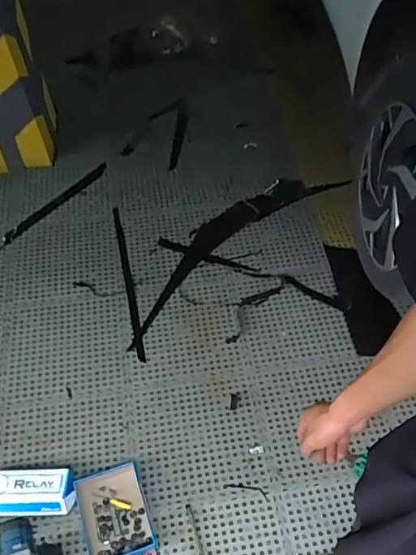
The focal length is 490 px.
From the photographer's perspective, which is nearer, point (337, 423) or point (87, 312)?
point (337, 423)

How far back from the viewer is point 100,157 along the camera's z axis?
2.258 m

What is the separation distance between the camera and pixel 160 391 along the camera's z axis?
150.9 centimetres

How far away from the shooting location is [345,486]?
4.213ft

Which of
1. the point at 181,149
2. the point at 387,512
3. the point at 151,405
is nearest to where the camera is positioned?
the point at 387,512

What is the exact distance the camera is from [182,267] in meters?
1.834

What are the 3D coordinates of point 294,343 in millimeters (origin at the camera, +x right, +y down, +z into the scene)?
(291, 223, 1620)

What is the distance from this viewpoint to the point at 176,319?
1700 mm

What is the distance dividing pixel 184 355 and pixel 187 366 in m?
0.042

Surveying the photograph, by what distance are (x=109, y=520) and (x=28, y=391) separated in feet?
1.639

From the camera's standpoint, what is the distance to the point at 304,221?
1.970 m

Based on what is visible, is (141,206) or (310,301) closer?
(310,301)

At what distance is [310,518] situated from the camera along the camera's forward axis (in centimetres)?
124.3

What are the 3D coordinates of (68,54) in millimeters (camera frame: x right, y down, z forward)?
(-604, -949, 2391)

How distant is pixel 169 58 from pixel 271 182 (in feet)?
3.145

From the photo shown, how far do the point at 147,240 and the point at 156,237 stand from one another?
1.32 inches

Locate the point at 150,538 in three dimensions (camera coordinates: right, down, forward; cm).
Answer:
(-15.4, 68.6, 121.2)

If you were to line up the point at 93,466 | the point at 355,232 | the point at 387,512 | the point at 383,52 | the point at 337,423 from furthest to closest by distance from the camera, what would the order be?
the point at 355,232, the point at 383,52, the point at 93,466, the point at 337,423, the point at 387,512

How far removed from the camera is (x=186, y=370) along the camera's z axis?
156.1 centimetres

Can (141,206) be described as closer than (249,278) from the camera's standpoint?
No

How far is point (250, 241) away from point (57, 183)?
828 millimetres

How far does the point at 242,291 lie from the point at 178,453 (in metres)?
0.630

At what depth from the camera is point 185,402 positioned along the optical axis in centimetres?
148.4
